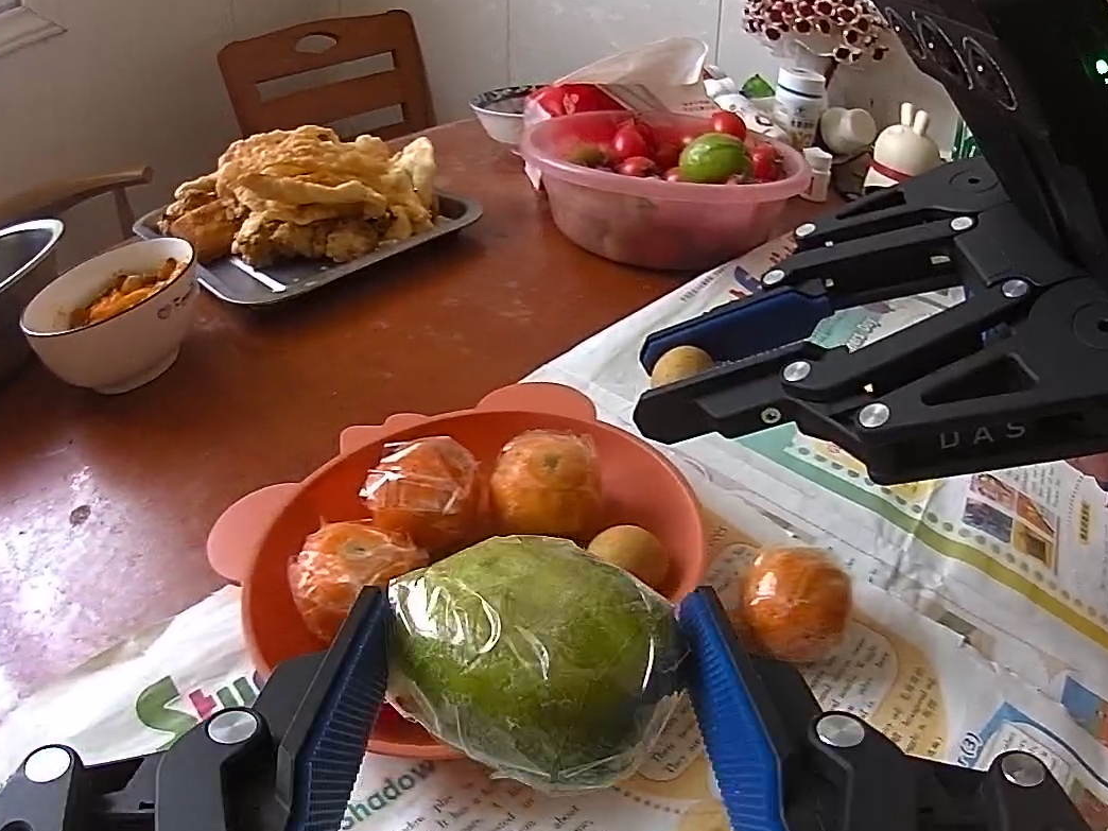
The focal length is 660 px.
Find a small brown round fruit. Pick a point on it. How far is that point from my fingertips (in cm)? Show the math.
Where the fingertips would meet: pixel (533, 617), depth ~ 13.1 cm
Small brown round fruit: pixel (630, 547), depth ~ 21.0 cm
Forward = object depth - fingertip depth = 21.0 - 13.1 = 7.9 cm
Right of the fingertips ~ 3.2 cm
Down from the fingertips ~ -0.2 cm
Distance = sqrt(forward**2 + right**2 + down**2) = sqrt(7.9**2 + 3.2**2 + (-0.2)**2) = 8.5 cm
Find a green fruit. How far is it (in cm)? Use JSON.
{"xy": [536, 657], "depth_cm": 10.1}
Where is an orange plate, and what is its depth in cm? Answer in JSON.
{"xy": [259, 532], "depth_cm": 21.2}
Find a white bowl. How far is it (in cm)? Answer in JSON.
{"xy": [130, 350], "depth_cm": 29.6}
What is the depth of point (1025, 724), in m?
0.169
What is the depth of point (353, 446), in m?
0.246
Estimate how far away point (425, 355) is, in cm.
34.6
